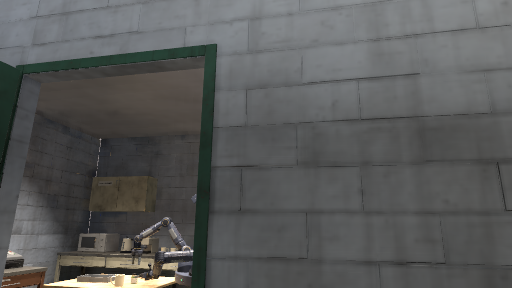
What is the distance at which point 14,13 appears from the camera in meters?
2.013

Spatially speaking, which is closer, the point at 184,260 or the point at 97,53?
the point at 97,53

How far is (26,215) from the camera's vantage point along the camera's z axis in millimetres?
4385

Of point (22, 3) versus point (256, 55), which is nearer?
point (256, 55)

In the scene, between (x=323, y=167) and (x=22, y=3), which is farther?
(x=22, y=3)

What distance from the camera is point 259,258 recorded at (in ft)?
4.392

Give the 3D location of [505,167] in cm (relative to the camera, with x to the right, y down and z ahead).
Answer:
(94.0, 8.9, 122.8)

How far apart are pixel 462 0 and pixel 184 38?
4.279 feet

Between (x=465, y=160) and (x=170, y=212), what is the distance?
4685mm

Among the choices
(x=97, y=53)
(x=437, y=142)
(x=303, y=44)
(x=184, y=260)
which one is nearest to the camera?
(x=437, y=142)

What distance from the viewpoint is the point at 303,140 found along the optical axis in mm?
1421

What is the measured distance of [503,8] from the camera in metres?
1.380

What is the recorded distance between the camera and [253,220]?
1380 millimetres

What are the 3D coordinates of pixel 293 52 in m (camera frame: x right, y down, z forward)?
(0.177, -0.432, 1.539)

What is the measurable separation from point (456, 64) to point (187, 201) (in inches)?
178.23

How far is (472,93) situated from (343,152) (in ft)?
1.855

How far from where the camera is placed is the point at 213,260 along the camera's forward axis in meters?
1.373

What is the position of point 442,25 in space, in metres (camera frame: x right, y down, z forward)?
(0.810, -0.515, 1.417)

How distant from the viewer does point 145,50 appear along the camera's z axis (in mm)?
1726

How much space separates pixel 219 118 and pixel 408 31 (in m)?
0.932

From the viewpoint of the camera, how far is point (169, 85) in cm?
365.8

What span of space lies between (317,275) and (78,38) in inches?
69.53

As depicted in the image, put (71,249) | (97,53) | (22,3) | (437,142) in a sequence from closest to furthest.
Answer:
(437,142) → (97,53) → (22,3) → (71,249)
